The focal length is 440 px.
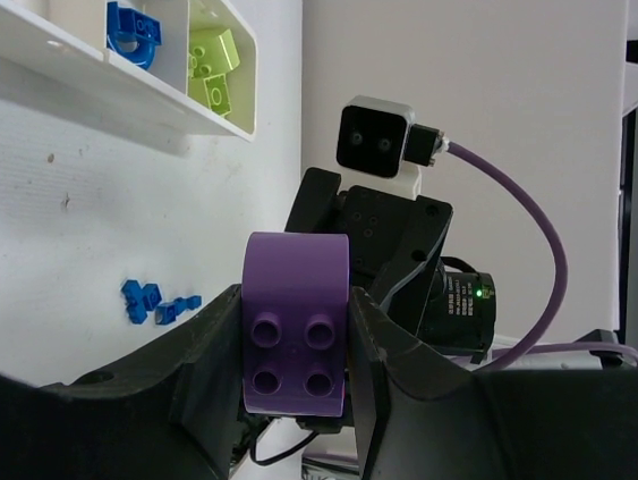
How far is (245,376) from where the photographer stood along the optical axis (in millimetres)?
133

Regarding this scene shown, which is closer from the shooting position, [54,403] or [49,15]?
[54,403]

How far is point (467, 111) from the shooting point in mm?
772

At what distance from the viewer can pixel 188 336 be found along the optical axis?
0.096 meters

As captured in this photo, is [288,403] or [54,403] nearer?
[54,403]

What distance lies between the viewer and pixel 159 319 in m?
0.362

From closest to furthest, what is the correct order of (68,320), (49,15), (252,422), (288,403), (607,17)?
(288,403)
(49,15)
(68,320)
(252,422)
(607,17)

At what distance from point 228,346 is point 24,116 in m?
0.208

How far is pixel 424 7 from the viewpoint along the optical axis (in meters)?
0.781

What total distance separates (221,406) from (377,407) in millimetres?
42

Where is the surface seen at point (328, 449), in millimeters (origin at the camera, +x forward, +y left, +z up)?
(835, -17, -399)

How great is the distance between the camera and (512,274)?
76.8 cm

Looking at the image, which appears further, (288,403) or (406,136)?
(406,136)

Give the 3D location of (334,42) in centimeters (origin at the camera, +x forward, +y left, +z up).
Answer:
(82.0, -3.0, 36.4)

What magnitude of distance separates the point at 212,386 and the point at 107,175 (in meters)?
0.254

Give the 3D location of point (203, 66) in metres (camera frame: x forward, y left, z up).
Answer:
(0.368, 0.096, 0.144)

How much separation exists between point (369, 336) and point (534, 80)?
0.793 meters

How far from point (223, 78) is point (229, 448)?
34.6 cm

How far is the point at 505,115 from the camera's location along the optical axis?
75.8cm

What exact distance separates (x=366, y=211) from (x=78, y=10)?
19.0 centimetres

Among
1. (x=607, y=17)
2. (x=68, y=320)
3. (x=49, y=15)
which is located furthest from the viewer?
(x=607, y=17)

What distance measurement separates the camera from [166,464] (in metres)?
0.065

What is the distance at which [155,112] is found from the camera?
1.031 ft
